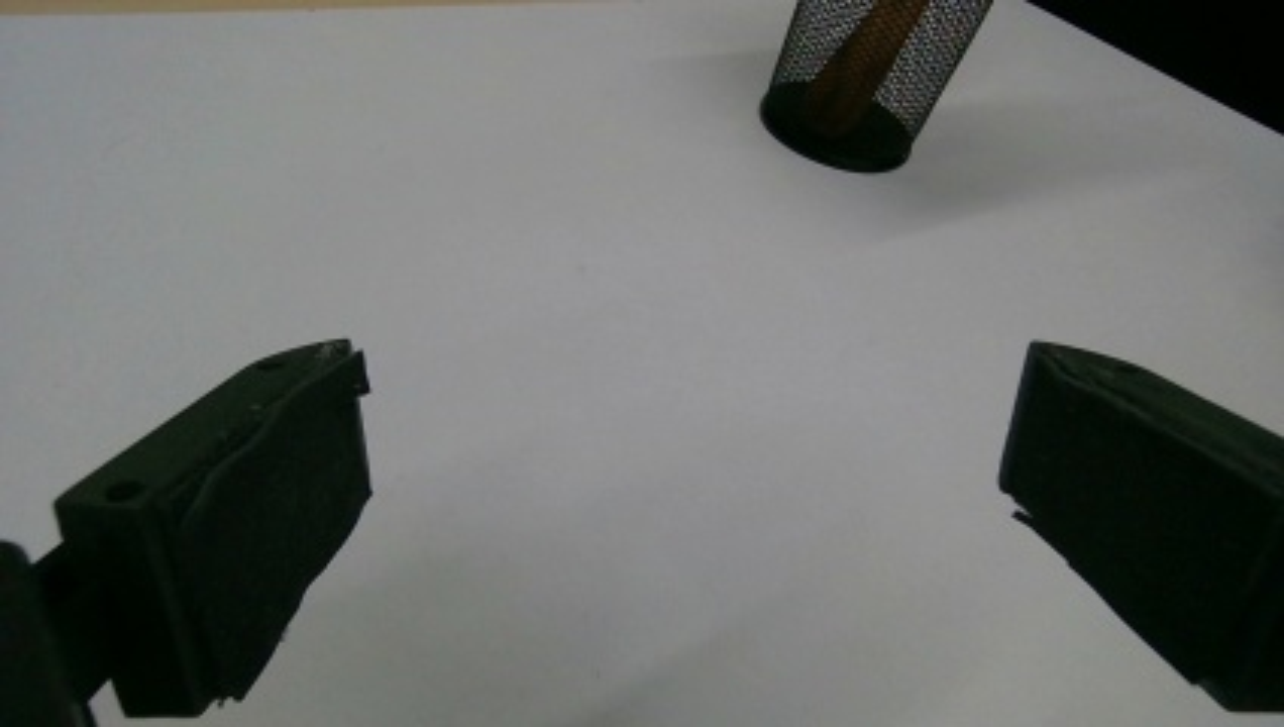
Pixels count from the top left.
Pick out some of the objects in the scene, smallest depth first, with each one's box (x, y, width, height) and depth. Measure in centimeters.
1. black mesh pen holder: [760, 0, 230, 173], 30.2 cm
2. brown wooden stick: [802, 0, 128, 139], 30.8 cm

